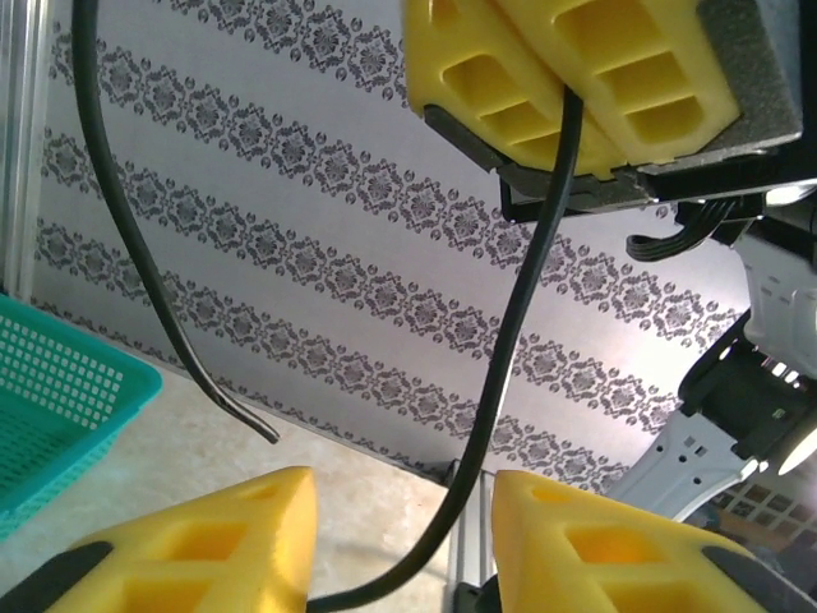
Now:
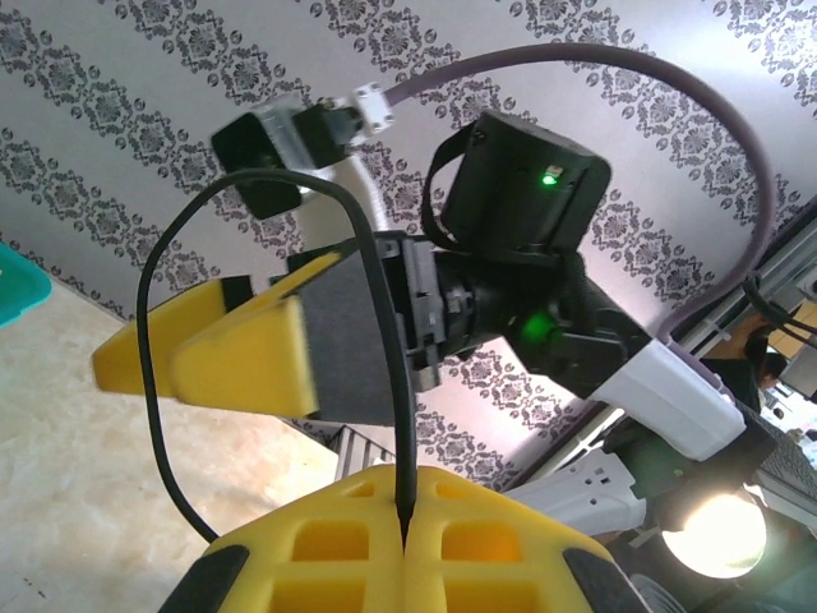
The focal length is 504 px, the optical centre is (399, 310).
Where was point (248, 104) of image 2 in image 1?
[300, 175]
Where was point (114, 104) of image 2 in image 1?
[190, 206]
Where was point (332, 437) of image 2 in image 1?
[446, 473]
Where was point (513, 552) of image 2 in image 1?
on the gripper
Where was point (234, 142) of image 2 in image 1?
moved
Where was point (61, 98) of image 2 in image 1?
[150, 213]
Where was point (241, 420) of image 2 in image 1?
[352, 470]
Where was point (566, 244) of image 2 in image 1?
moved
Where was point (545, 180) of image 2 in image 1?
moved
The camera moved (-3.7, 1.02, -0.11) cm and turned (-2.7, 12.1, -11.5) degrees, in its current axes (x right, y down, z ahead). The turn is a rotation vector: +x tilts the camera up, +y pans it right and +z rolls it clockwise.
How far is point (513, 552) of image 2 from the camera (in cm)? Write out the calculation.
Same point in image 1: it moves with the camera, so can't triangulate
Depth by eye ≈ 6.9 cm
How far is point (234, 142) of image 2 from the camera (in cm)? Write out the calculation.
Same point in image 1: it moved, so can't triangulate
Depth by eye ≈ 20.7 cm
